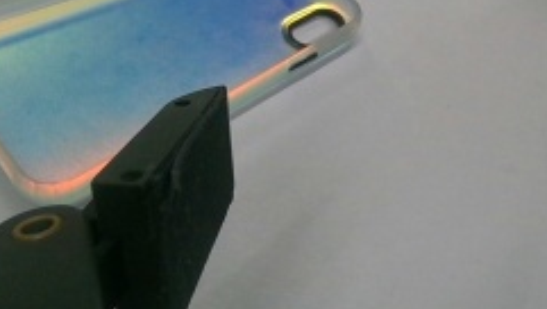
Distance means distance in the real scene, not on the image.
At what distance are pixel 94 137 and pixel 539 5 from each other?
0.821 ft

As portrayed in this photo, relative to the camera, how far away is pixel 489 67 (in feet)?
0.755

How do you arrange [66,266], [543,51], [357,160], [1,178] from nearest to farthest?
[66,266]
[1,178]
[357,160]
[543,51]

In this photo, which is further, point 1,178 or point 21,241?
point 1,178

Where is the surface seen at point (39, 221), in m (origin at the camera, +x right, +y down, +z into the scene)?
(-0.032, 0.009, 0.076)

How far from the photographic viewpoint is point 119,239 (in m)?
0.074

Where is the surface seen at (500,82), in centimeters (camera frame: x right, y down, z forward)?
(11.1, -3.5, 22.7)

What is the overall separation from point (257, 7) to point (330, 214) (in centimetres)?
9.8

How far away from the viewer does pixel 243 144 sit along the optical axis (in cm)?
17.9

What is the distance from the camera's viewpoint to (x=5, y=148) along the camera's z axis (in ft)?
0.529

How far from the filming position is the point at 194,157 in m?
0.085

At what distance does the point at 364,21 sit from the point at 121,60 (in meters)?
0.109

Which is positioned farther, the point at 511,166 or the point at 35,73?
the point at 511,166

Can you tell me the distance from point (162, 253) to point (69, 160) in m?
0.101

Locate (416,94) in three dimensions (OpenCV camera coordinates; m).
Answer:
(0.063, -0.026, 0.210)

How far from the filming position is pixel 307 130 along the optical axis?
18.8 cm

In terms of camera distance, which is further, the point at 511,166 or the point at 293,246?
the point at 511,166

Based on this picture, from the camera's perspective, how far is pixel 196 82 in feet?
0.617

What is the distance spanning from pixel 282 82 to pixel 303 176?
0.137ft

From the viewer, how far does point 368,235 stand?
0.171 metres

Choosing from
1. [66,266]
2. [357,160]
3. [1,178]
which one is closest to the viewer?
[66,266]

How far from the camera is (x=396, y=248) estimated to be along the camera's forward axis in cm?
17.1

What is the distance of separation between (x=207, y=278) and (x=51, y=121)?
7.1cm
